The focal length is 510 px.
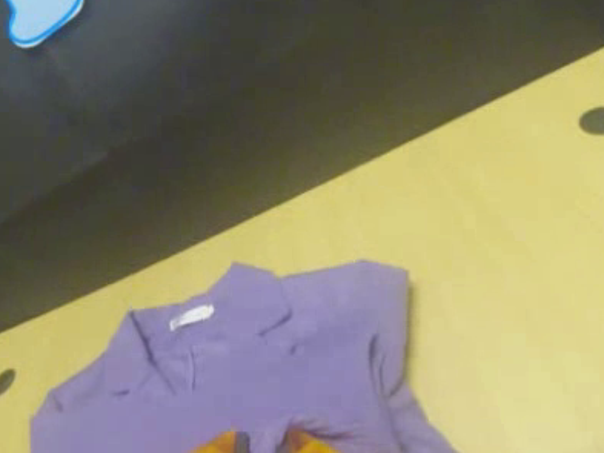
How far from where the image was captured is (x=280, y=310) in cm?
45.5

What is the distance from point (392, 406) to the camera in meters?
0.320

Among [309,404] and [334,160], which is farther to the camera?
[334,160]

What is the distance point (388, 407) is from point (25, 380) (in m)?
0.510

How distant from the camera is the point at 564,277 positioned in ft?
1.183

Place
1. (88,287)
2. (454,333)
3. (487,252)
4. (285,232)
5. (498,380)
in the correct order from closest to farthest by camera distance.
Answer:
(498,380) < (454,333) < (487,252) < (285,232) < (88,287)

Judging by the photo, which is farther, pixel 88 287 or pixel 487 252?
pixel 88 287

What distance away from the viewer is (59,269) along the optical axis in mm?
664

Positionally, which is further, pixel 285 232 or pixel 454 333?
pixel 285 232

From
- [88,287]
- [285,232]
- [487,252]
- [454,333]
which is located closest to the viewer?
[454,333]

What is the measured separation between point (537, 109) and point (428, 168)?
6.63 inches

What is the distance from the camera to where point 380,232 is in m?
0.510

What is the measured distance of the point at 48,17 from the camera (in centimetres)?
45.7

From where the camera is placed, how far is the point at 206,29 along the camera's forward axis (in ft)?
1.589

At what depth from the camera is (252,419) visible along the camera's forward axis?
1.168 ft

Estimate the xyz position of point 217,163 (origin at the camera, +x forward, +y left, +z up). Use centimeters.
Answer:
(58.9, 10.2, 8.7)

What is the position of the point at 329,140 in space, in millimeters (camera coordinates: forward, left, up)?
(589, -35, 118)

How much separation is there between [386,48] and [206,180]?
0.283 m

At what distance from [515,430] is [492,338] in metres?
0.089

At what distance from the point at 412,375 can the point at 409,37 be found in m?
0.408

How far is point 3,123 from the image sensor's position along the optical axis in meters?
0.530

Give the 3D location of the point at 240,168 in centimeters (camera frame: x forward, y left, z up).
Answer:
(59.6, 7.5, 8.1)

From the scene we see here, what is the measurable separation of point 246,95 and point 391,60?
173 mm
